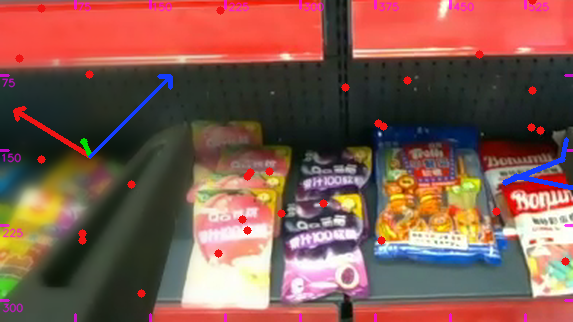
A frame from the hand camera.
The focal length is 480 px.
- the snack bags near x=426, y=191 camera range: 648mm
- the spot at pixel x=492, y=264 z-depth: 587mm
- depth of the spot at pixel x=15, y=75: 752mm
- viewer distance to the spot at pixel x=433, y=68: 675mm
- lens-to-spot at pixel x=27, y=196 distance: 763mm
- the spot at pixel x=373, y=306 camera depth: 579mm
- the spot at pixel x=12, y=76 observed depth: 754mm
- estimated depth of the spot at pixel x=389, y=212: 633mm
